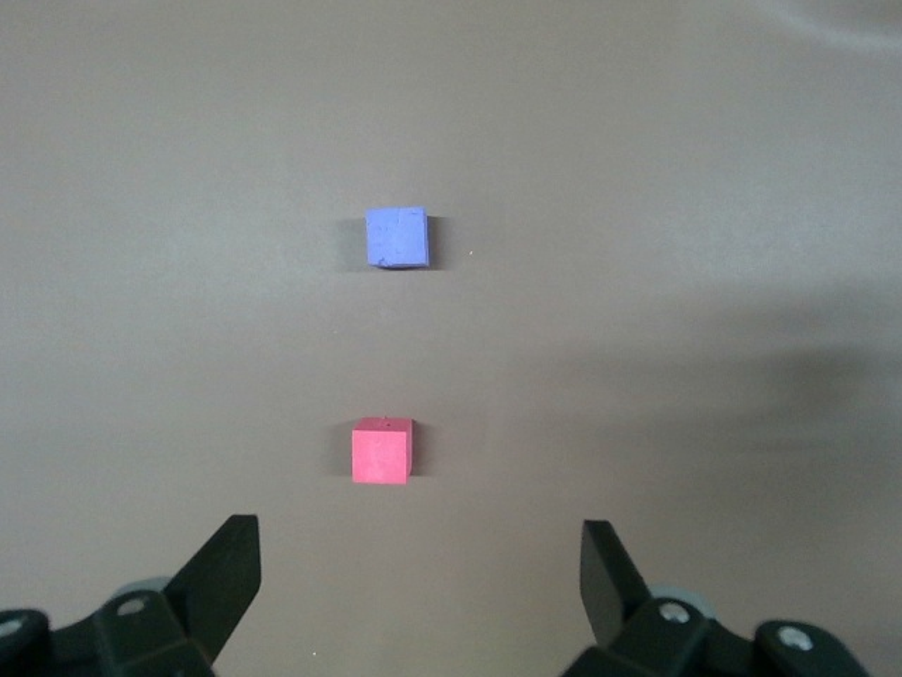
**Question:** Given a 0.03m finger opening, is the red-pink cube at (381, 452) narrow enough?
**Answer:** Nope.

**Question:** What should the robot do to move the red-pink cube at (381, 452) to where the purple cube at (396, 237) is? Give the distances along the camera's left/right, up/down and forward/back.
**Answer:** 0.019m right, 0.229m up, 0.022m back.

